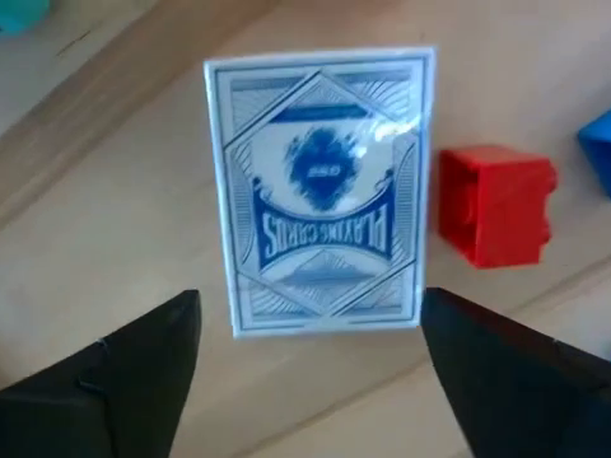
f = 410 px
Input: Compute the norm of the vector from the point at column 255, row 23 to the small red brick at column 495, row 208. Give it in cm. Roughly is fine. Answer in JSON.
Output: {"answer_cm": 9}
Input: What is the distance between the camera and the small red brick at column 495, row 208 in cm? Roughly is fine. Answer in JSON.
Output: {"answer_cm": 12}
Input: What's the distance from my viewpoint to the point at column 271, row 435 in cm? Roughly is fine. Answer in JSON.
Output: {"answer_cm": 18}
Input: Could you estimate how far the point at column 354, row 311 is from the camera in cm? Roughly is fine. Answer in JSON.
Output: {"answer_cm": 14}
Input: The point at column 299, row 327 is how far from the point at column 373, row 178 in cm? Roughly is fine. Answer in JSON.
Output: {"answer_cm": 6}
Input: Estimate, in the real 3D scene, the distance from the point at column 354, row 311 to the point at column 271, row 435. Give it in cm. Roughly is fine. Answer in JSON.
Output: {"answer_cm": 8}
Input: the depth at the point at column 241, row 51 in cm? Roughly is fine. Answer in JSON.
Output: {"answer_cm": 13}
